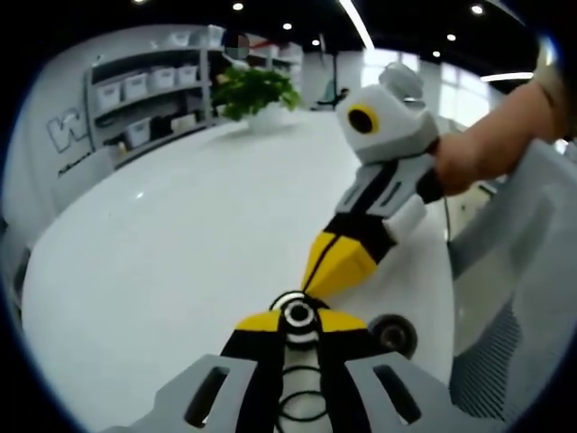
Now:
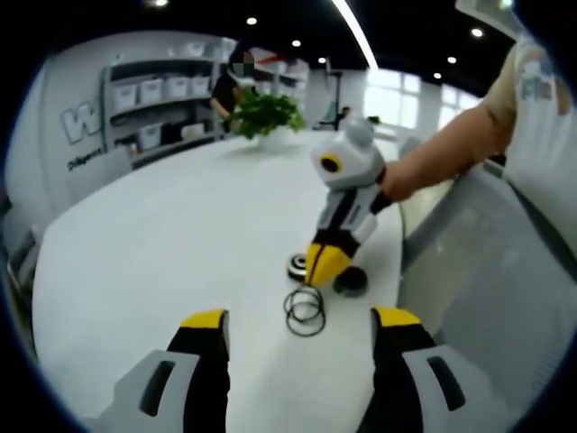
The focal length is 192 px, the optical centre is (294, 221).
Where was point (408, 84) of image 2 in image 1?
[407, 63]
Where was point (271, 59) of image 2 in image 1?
[263, 43]
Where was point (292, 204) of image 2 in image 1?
[287, 195]
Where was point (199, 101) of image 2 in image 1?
[189, 91]
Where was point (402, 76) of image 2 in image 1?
[400, 55]
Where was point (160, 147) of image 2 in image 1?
[150, 143]
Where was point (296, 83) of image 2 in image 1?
[290, 66]
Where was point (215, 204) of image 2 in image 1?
[184, 203]
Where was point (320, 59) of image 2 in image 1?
[314, 42]
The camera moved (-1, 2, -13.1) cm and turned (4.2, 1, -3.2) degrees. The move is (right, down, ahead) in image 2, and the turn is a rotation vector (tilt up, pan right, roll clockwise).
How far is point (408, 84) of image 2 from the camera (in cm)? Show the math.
Match in image 1: (407, 63)
Lens distortion: too large to triangulate
Estimated depth ~ 304.0 cm
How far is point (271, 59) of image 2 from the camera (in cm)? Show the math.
Match in image 1: (263, 43)
Lens distortion: too large to triangulate
Estimated depth ~ 271.0 cm
